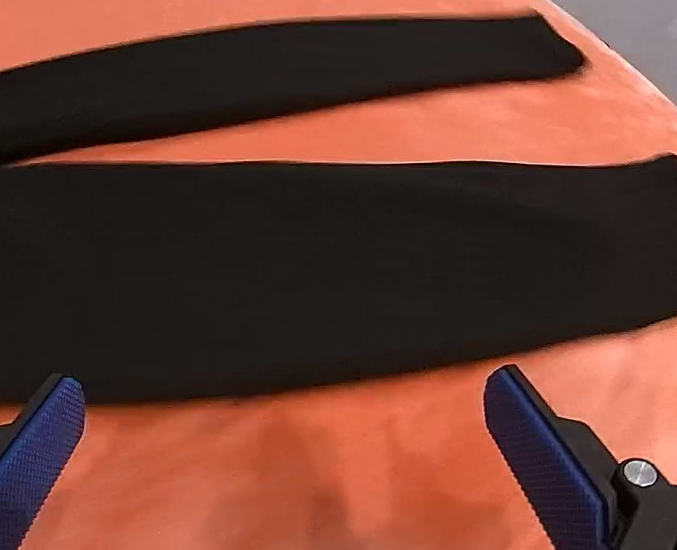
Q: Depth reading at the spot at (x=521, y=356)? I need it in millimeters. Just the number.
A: 223
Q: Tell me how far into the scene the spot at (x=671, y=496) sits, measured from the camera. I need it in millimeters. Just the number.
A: 70
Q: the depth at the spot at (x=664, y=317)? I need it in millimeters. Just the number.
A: 231
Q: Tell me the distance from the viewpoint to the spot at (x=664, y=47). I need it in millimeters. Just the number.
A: 1174
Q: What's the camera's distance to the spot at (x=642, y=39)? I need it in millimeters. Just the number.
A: 1248
